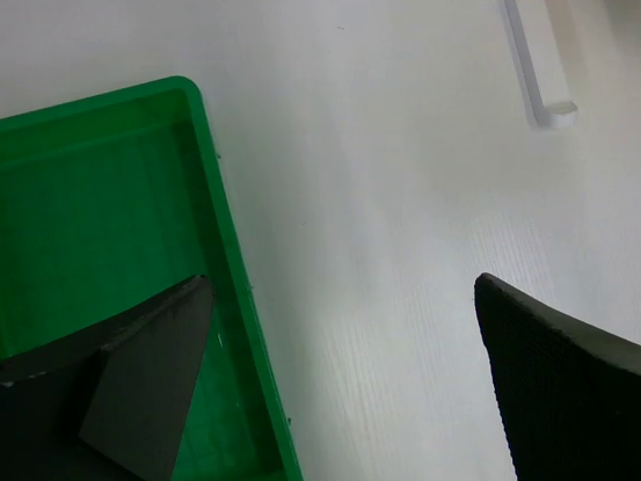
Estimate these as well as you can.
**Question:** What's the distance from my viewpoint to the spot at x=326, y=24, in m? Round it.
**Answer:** 0.43 meters

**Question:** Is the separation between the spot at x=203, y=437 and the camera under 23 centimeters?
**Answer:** Nope

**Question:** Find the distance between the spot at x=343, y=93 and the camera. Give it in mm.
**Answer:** 433 millimeters

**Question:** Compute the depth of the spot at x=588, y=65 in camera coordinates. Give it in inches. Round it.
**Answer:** 17 inches

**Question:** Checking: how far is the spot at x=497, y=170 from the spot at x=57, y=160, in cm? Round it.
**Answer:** 42 centimeters

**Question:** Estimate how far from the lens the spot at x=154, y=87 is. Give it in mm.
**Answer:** 368 millimeters

